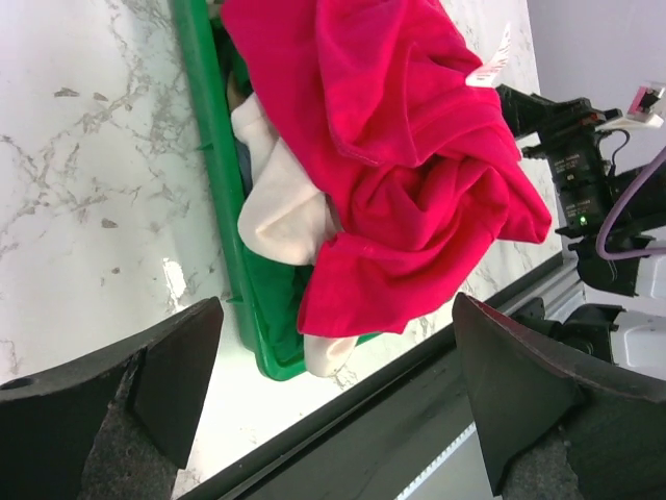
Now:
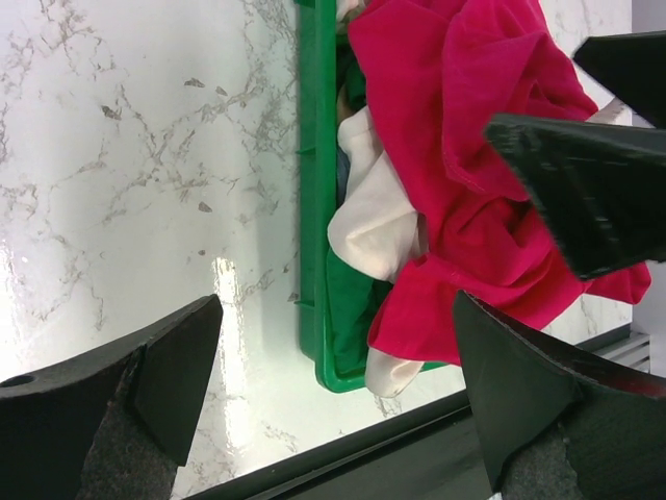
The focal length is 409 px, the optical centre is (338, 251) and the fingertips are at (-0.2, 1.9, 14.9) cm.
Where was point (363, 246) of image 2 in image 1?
[275, 236]
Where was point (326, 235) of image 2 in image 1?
[237, 231]
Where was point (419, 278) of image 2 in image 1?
[337, 257]
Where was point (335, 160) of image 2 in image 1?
[235, 151]
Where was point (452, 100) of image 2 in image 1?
[330, 75]
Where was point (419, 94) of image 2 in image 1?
[302, 72]
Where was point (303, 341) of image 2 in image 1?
[243, 336]
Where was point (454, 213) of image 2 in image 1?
[358, 187]
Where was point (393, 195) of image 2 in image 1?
[296, 179]
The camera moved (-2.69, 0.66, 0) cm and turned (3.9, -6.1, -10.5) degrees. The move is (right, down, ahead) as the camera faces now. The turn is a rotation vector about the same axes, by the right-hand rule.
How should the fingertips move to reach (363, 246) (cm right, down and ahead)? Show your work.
In image 1: (275, 236)
Lens distortion: small
Corrected for the turn = (275, 236) rotated by (-3.9, 6.1, 10.5) degrees = (320, 257)
Parallax in x = 320 - 363 = -43 px
Pixels from centre = 320 - 338 = -18 px
Depth = (focal length * move right - pixels from centre * move ahead) / parallax = (409 * (-2.69) - (-18) * 0) / (-43) = (-1100.21 - 0) / (-43) = -1100.21 / (-43) = 25.6 cm
Right of the camera = (x - centre x) * depth / focal length = (363 - 338) * 25.6 / 409 = 1.6 cm
Down from the camera = (y - centre y) * depth / focal length = (246 - 251) * 25.6 / 409 = -0.3 cm
Offset = (right, down, depth) - fingertips = (1.6, -0.3, 25.6) - (-0.2, 1.9, 14.9) = (1.8, -2.2, 10.7) cm
Between the fingers? no
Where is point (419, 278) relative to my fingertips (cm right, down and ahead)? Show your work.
In image 1: (337, 257)
Lens distortion: small
Corrected for the turn = (337, 257) rotated by (-3.9, 6.1, 10.5) degrees = (377, 289)
Parallax in x = 377 - 419 = -42 px
Pixels from centre = 377 - 338 = 39 px
Depth = (focal length * move right - pixels from centre * move ahead) / parallax = (409 * (-2.69) - 39 * 0) / (-42) = (-1100.21 - 0) / (-42) = -1100.21 / (-42) = 26.2 cm
Right of the camera = (x - centre x) * depth / focal length = (419 - 338) * 26.2 / 409 = 5.2 cm
Down from the camera = (y - centre y) * depth / focal length = (278 - 251) * 26.2 / 409 = 1.7 cm
Offset = (right, down, depth) - fingertips = (5.2, 1.7, 26.2) - (-0.2, 1.9, 14.9) = (5.4, -0.2, 11.3) cm
Between the fingers? no
